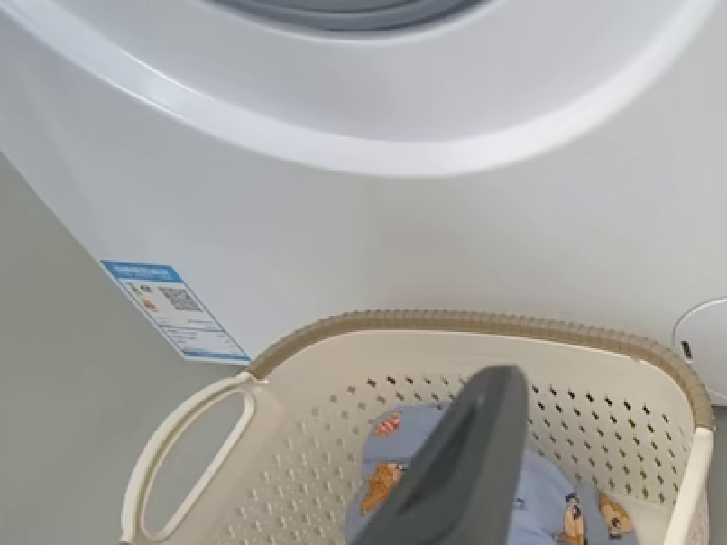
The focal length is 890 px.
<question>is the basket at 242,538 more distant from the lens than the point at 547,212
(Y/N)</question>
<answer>Y</answer>
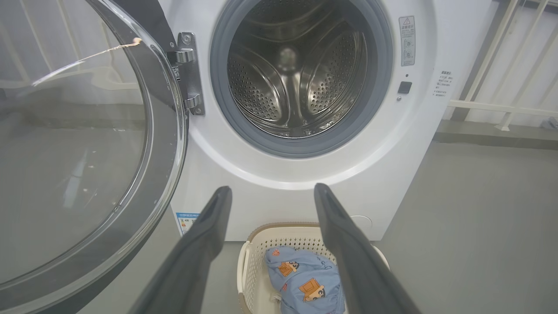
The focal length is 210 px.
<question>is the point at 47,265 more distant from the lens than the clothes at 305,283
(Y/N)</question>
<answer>N</answer>
